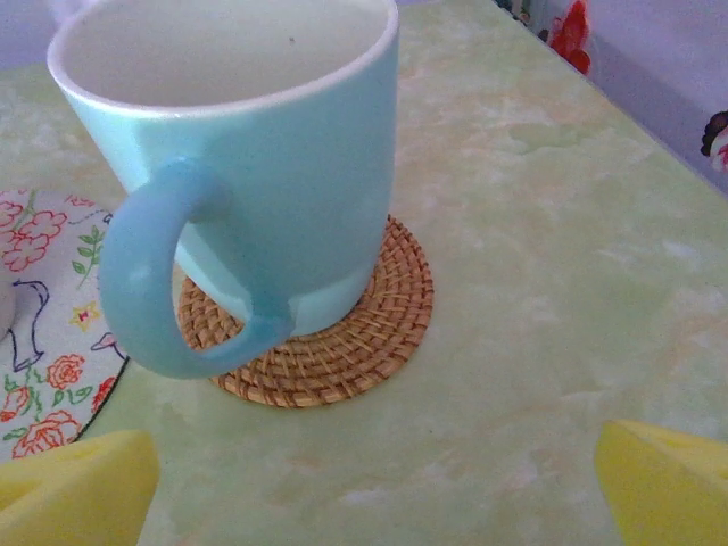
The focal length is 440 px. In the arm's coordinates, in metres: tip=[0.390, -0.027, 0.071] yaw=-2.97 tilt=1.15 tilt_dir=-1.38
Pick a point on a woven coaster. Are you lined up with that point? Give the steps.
Woven coaster: pixel (327, 366)
Spot straight below the gripper: (383, 514)
Gap right in the picture ≈ -0.020 m
Gap up in the picture ≈ 0.049 m
Picture right, in the arm's axes = (cos(yaw), sin(yaw)) = (cos(-2.97), sin(-2.97)) = (-0.985, -0.171)
Picture up, in the arm's axes = (-sin(yaw), cos(yaw)) = (0.171, -0.985)
Move = gap right * picture right + gap up * picture up = -0.020 * (-0.985, -0.171) + 0.049 * (0.171, -0.985) = (0.028, -0.045) m
New position = tip + move = (0.390, -0.027) + (0.028, -0.045) = (0.418, -0.072) m
Length of the move = sqrt(0.028^2 + (-0.045)^2) = 0.053 m
Lined up (within 0.02 m)? 0.053 >= 0.02, so no
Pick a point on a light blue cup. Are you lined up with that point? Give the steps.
Light blue cup: pixel (239, 114)
Spot straight below the gripper: (383, 514)
Gap right in the picture ≈ -0.023 m
Gap up in the picture ≈ 0.045 m
Picture right, in the arm's axes = (cos(yaw), sin(yaw)) = (cos(-2.97), sin(-2.97)) = (-0.985, -0.171)
Picture up, in the arm's axes = (-sin(yaw), cos(yaw)) = (0.171, -0.985)
Move = gap right * picture right + gap up * picture up = -0.023 * (-0.985, -0.171) + 0.045 * (0.171, -0.985) = (0.030, -0.040) m
New position = tip + move = (0.390, -0.027) + (0.030, -0.040) = (0.420, -0.067) m
Length of the move = sqrt(0.030^2 + (-0.040)^2) = 0.050 m
Lined up (within 0.02 m)? 0.050 >= 0.02, so no
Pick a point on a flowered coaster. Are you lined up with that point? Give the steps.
Flowered coaster: pixel (61, 358)
Spot straight below the gripper: (383, 514)
Gap right in the picture ≈ -0.126 m
Gap up in the picture ≈ 0.056 m
Picture right, in the arm's axes = (cos(yaw), sin(yaw)) = (cos(-2.97), sin(-2.97)) = (-0.985, -0.171)
Picture up, in the arm's axes = (-sin(yaw), cos(yaw)) = (0.171, -0.985)
Move = gap right * picture right + gap up * picture up = -0.126 * (-0.985, -0.171) + 0.056 * (0.171, -0.985) = (0.134, -0.034) m
New position = tip + move = (0.390, -0.027) + (0.134, -0.034) = (0.524, -0.061) m
Length of the move = sqrt(0.134^2 + (-0.034)^2) = 0.138 m
Lined up (within 0.02 m)? 0.138 >= 0.02, so no
